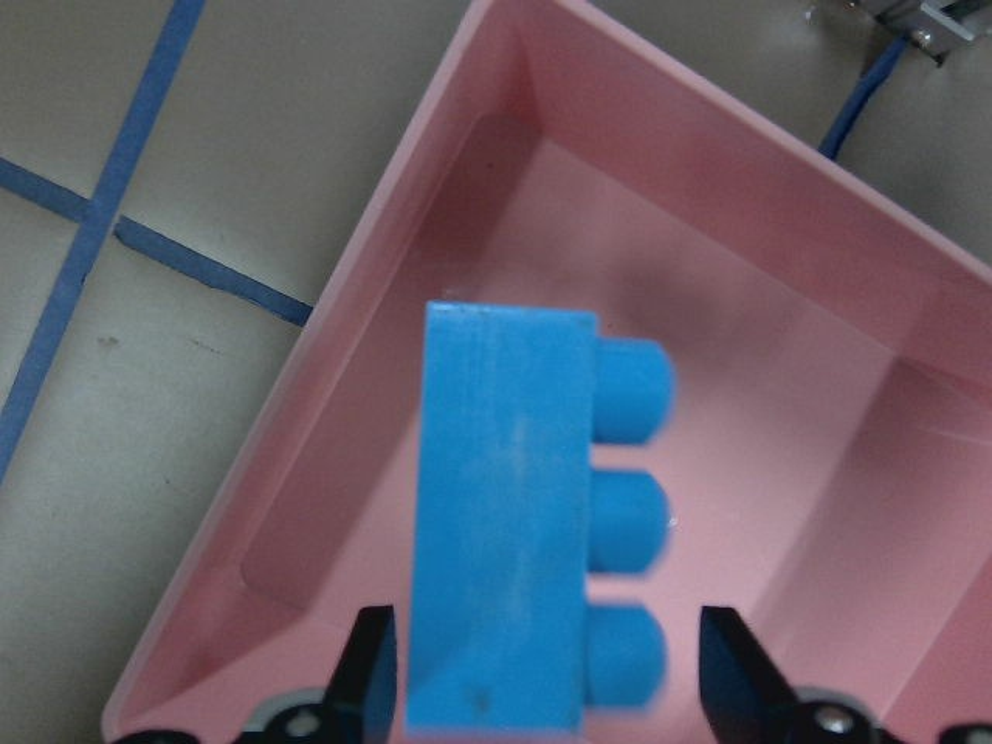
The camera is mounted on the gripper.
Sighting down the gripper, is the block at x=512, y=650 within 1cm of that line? No.
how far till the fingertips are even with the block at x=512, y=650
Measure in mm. About 30mm.
